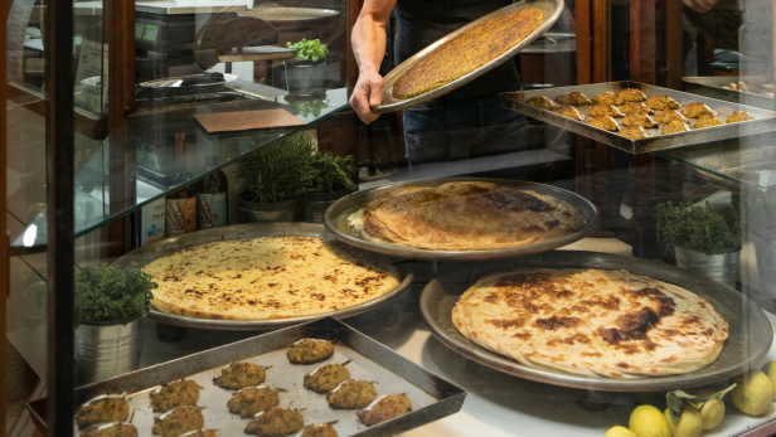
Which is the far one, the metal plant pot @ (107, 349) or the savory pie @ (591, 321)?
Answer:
That would be the savory pie.
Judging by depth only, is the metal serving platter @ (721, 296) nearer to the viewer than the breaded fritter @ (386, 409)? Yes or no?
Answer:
no
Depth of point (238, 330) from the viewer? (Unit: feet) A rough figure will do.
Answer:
That's 4 ft.
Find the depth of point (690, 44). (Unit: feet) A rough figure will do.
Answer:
5 ft.
